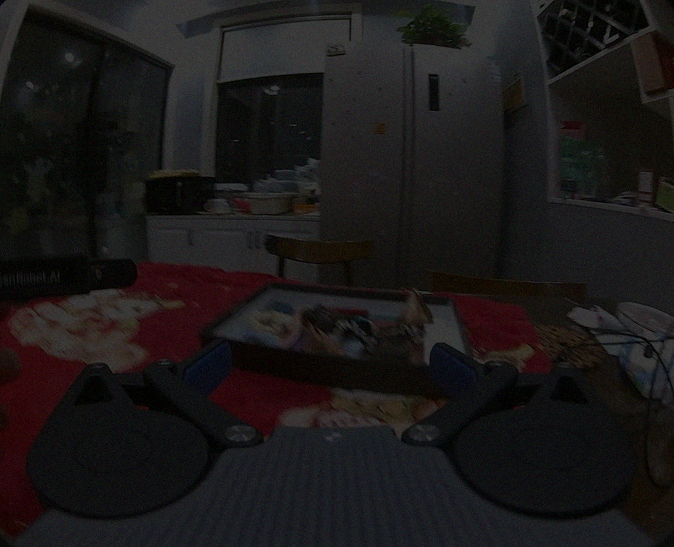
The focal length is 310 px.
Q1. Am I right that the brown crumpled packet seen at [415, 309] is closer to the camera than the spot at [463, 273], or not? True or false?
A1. true

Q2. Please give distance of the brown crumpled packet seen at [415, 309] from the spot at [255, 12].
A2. 2.75 m

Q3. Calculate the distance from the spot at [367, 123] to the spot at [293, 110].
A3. 1.10 m

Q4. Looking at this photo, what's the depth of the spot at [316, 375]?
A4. 0.33 m

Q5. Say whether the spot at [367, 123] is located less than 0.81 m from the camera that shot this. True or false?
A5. false

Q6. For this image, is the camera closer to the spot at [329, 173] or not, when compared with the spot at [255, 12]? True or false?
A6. true

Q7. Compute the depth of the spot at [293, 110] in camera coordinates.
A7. 2.24 m

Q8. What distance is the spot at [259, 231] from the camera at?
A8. 1.98 m

